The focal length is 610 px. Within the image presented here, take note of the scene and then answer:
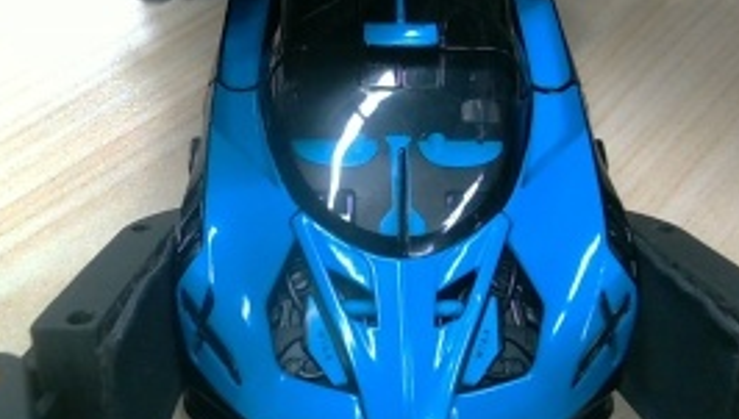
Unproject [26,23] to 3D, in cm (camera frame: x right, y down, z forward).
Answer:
(-8.2, -4.4, 13.9)

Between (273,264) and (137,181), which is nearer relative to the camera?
(273,264)

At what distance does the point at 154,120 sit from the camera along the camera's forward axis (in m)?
0.126

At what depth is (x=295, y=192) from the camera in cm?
8.4

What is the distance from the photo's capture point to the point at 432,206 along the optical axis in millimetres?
83

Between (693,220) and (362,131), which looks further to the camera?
(693,220)

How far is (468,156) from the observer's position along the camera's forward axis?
0.087 meters

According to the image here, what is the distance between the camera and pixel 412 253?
8.0cm

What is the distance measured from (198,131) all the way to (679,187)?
99 mm

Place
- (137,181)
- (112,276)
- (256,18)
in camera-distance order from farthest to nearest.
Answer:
(137,181) > (256,18) > (112,276)

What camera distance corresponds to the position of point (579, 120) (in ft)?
0.299

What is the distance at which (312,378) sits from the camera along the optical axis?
75mm

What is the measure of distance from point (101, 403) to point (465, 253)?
47mm

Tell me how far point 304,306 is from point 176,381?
0.067 feet

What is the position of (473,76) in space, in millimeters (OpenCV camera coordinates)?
(16, -20, 92)

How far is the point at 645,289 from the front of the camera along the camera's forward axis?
3.15 inches

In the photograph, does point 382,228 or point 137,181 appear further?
point 137,181

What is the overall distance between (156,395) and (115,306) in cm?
1.5

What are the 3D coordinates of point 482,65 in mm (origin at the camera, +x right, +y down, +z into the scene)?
(17, -22, 93)

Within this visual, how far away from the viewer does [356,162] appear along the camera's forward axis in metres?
0.086

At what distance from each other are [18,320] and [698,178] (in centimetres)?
13.3

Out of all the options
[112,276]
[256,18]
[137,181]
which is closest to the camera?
[112,276]

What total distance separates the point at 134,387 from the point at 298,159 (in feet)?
0.122
